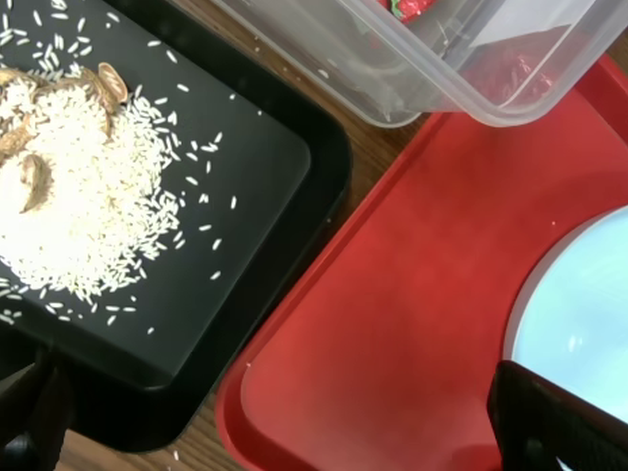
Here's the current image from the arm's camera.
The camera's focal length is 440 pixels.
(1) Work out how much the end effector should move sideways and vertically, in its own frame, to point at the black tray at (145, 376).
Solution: 74 mm left and 110 mm down
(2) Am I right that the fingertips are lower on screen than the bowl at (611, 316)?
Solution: Yes
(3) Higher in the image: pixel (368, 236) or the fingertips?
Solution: Pixel (368, 236)
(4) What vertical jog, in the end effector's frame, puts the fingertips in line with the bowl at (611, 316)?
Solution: 100 mm down
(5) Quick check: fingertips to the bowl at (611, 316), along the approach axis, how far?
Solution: 155 mm
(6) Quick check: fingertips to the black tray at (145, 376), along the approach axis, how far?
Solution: 112 mm
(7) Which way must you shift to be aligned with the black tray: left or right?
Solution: Left
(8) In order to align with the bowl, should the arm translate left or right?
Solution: Right
